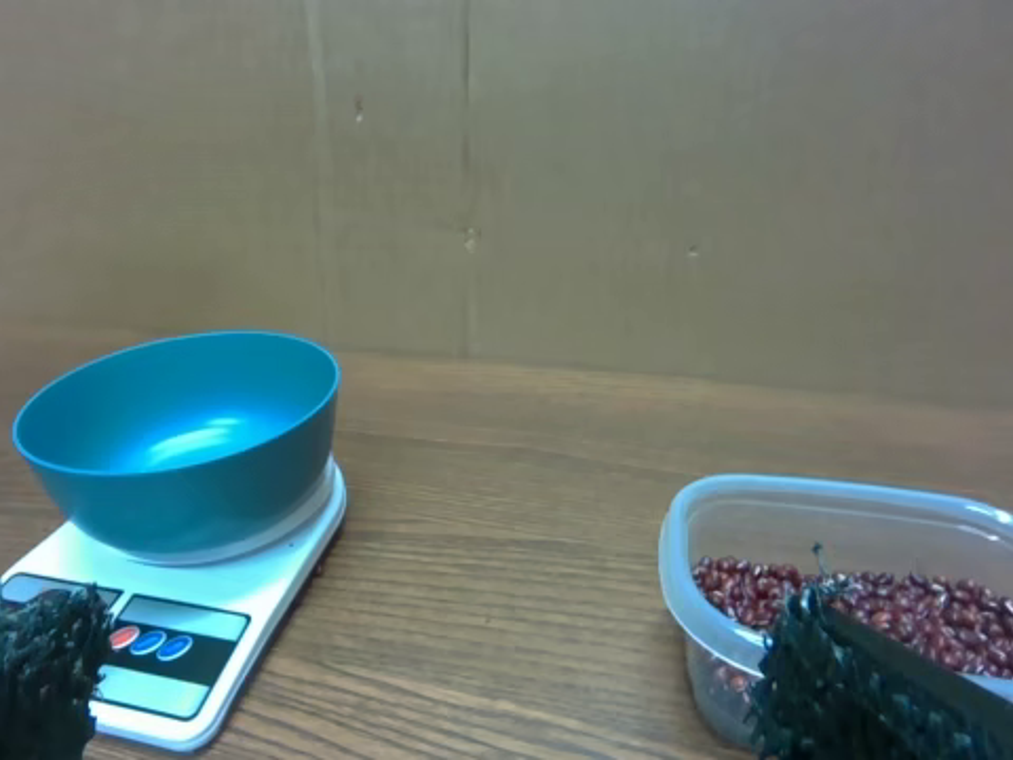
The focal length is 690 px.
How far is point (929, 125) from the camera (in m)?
0.481
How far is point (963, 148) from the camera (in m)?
0.481
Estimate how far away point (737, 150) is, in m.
0.523
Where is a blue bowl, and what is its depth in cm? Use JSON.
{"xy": [174, 440], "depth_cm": 43.4}
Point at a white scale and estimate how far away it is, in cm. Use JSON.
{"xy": [197, 613], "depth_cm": 33.0}
